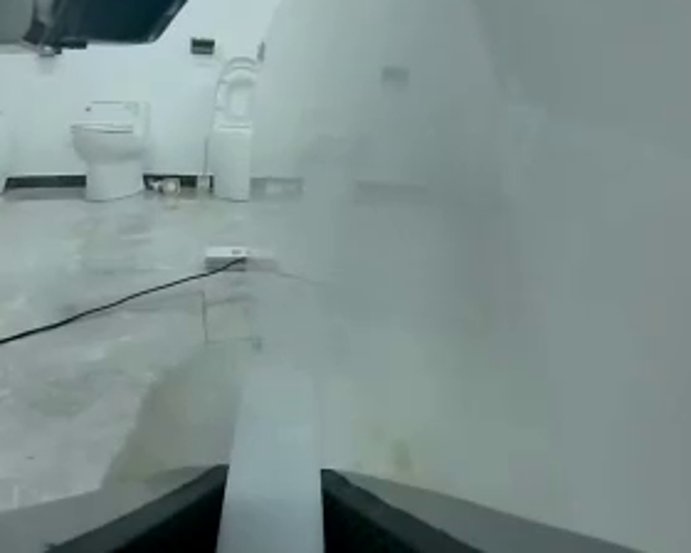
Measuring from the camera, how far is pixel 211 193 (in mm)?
2505

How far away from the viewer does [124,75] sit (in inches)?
92.25

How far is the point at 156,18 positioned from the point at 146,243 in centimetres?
118.1

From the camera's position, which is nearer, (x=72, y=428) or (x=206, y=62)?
(x=72, y=428)

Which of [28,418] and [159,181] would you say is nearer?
[28,418]

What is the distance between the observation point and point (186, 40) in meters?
2.44

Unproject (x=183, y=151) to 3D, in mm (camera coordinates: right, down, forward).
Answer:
(-1246, -1002, 2689)

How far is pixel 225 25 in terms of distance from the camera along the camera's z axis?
8.215 ft

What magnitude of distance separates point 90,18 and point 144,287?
77.6 centimetres

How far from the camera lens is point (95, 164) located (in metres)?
1.93

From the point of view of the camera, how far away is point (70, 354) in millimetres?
505

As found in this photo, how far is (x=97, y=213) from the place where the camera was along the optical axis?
5.233 feet

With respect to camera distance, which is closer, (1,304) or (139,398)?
(139,398)

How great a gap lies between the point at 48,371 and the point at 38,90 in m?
2.95

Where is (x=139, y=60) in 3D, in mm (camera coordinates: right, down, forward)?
(-1505, -1681, 2352)

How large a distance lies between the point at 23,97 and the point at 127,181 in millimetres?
1266

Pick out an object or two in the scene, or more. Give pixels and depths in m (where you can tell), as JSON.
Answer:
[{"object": "bathtub wall", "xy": [670, 161]}, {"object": "toilet", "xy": [109, 146], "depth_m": 1.893}]

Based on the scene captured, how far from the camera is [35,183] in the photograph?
2303 millimetres
